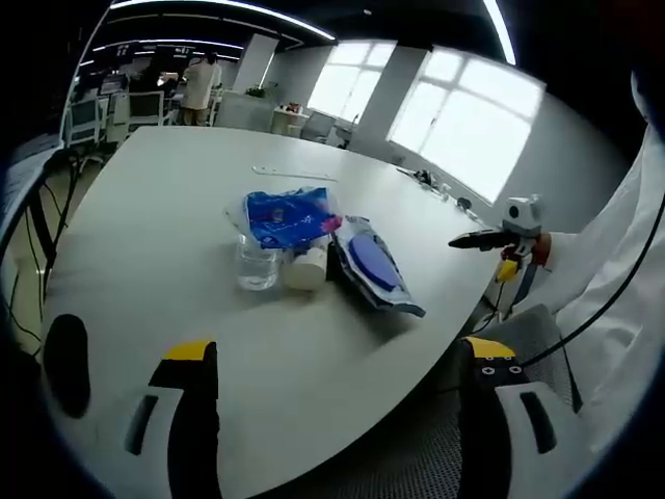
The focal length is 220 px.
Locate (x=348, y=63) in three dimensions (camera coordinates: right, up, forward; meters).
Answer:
(0.171, 3.488, 3.087)

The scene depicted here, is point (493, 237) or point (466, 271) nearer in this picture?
point (493, 237)

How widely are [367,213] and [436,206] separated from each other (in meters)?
0.702

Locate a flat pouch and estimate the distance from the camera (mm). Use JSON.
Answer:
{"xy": [373, 262], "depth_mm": 326}

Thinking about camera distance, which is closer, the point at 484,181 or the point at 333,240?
the point at 333,240

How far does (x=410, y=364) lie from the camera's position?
245mm

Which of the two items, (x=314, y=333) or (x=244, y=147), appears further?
(x=244, y=147)

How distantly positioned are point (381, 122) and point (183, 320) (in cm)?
335.3

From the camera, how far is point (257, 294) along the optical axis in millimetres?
247

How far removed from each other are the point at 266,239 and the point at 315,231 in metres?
0.069

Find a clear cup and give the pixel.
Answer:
[257, 262]

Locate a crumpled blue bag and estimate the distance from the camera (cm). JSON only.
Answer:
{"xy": [287, 216], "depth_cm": 27.0}

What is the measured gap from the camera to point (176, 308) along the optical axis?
18.0cm

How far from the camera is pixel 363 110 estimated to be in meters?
3.006

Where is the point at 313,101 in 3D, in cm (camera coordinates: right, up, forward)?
(-55.3, 305.9, 384.1)

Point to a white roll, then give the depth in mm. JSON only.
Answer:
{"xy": [307, 270], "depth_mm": 256}

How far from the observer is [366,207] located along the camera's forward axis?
0.624 m

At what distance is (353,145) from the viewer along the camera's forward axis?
3218 millimetres

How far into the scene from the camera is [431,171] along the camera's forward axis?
2.419 m

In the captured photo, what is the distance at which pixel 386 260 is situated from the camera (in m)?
0.353

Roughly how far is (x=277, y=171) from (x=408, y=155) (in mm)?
2493
